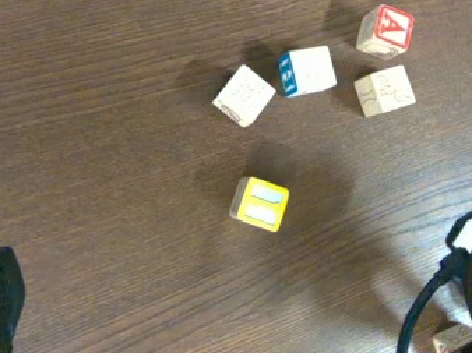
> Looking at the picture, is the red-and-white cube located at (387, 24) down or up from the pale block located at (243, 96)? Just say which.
up
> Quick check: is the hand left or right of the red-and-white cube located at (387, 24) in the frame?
left
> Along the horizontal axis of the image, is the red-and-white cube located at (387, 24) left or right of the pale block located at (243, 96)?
right
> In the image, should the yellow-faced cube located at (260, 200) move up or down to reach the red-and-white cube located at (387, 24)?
up
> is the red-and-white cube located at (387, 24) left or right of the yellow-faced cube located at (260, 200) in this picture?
right
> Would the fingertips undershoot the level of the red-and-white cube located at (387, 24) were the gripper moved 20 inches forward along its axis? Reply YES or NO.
NO
